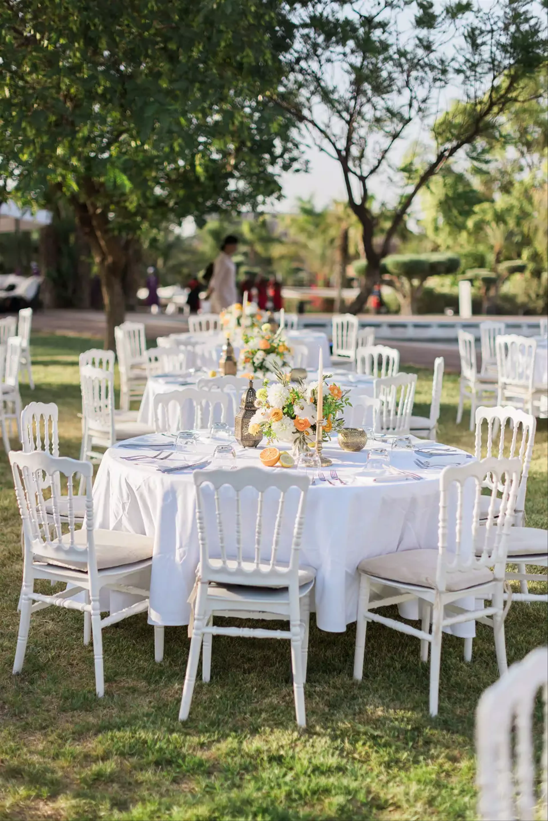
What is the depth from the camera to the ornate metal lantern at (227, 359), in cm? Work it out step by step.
Edges: (227, 337), (227, 375)
Real span across the view ≈ 29.1 cm
Span in the image = 375 - 337 = 38 px
Focal length ≈ 950 px
Depth = focal length × real span / span in the image = 950 × 29.1 / 38 = 727.5 cm
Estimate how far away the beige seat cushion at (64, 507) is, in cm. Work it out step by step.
Edges: (45, 508), (85, 507)
Real span across the view ≈ 19.5 cm
Span in the image = √((85 - 45)² + (508 - 507)²) = 40 px
Depth = focal length × real span / span in the image = 950 × 19.5 / 40 = 463.1 cm
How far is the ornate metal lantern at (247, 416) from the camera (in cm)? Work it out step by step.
Edges: (249, 380), (259, 443)
Real span across the view ≈ 31.5 cm
Span in the image = √((259 - 249)² + (443 - 380)²) = 64 px
Depth = focal length × real span / span in the image = 950 × 31.5 / 64 = 467.6 cm
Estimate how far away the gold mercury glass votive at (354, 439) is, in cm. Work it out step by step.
Edges: (337, 439), (367, 439)
Real span across the view ≈ 14.5 cm
Span in the image = 367 - 337 = 30 px
Depth = focal length × real span / span in the image = 950 × 14.5 / 30 = 459.2 cm
